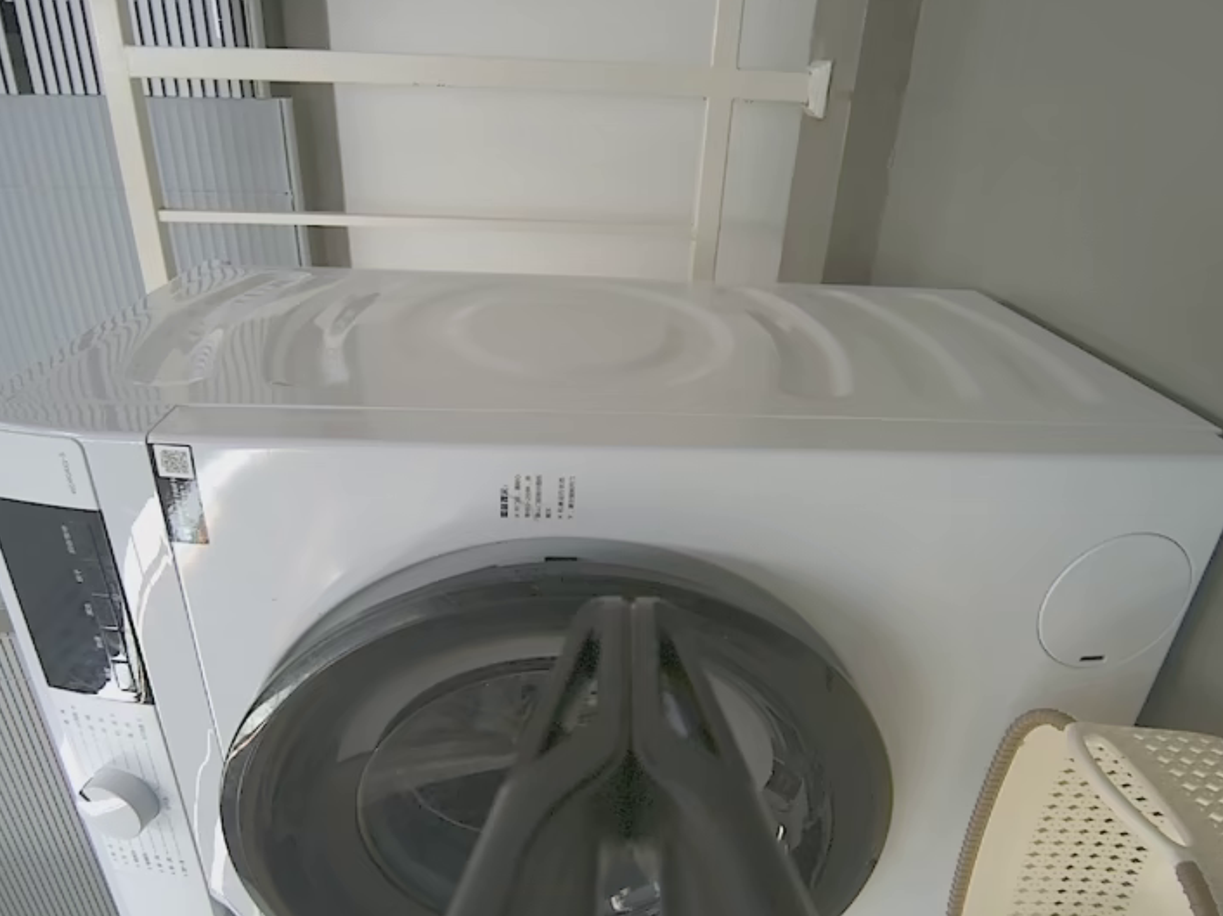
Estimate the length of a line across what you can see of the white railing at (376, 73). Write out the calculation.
Actual size ~ 85.3 cm
Edge pixels: (99, 75), (828, 70)
Apparent size = sqrt((828 - 99)**2 + (75 - 70)**2) = 729 px
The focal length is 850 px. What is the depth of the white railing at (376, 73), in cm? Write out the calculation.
Depth = focal length * actual size / apparent size = 850 * 85.3 / 729 = 99.5 cm
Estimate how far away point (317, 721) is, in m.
0.51
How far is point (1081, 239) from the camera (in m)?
0.69
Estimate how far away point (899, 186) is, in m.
1.02
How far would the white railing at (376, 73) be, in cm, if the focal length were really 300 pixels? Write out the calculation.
Depth = focal length * actual size / apparent size = 300 * 85.3 / 729 = 35.1 cm
